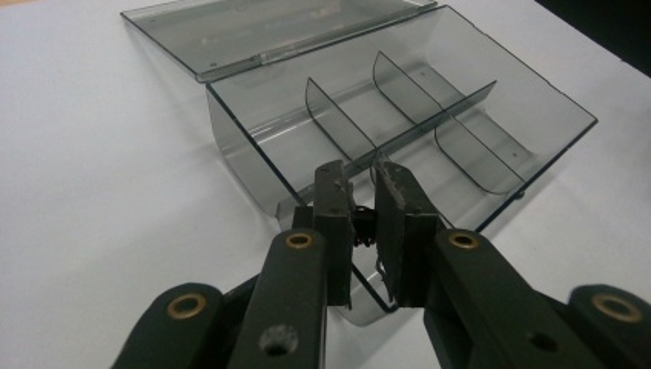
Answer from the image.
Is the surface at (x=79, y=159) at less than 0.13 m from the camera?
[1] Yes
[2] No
2
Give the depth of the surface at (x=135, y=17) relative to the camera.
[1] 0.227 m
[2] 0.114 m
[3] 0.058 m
1
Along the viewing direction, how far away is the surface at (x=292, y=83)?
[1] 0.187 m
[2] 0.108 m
1
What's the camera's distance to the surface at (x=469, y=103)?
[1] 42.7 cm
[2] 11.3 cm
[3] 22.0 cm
3
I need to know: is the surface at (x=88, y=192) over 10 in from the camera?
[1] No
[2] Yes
1
